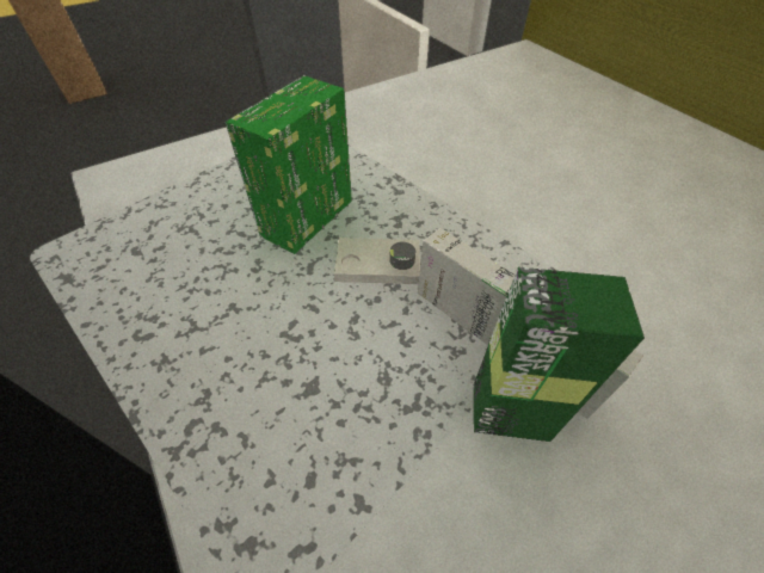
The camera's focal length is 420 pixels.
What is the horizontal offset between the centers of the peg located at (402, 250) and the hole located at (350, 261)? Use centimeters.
5.2 cm

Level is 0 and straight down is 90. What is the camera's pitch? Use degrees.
51 deg

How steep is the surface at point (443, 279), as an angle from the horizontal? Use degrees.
90 deg

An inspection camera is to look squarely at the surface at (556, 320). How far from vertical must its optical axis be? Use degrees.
1 deg

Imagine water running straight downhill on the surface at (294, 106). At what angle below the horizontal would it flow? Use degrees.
0 deg

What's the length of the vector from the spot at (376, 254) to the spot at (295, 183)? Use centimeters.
10.6 cm

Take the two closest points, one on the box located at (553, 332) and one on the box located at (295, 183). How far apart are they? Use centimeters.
22.7 cm

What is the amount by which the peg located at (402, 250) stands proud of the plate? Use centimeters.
1.4 cm

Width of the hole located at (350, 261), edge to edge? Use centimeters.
1.9 cm

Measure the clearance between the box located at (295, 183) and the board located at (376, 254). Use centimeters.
3.2 cm

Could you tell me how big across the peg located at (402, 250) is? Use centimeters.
2.6 cm

